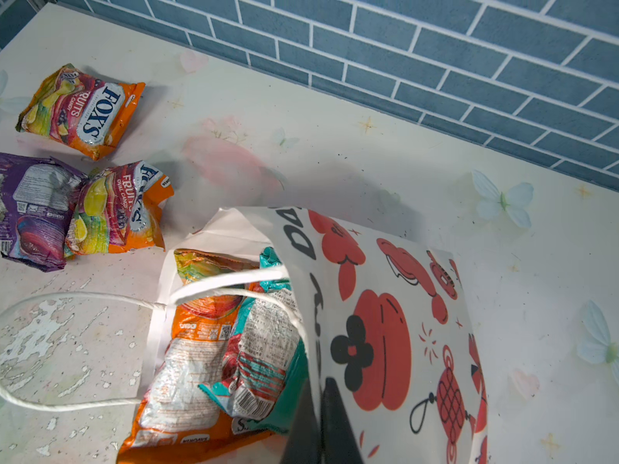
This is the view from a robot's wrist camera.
Question: Measure the straight-line distance from pixel 251,196 to the purple packet at 23,209.
Answer: The Euclidean distance from pixel 251,196 to the purple packet at 23,209 measures 27.3 cm.

Question: Range to the purple packet at 23,209?
Answer: The distance between the lens and the purple packet at 23,209 is 33.3 cm.

Question: Distance, pixel 396,29 to pixel 315,170?
Answer: Between pixel 396,29 and pixel 315,170, the distance is 21.3 cm.

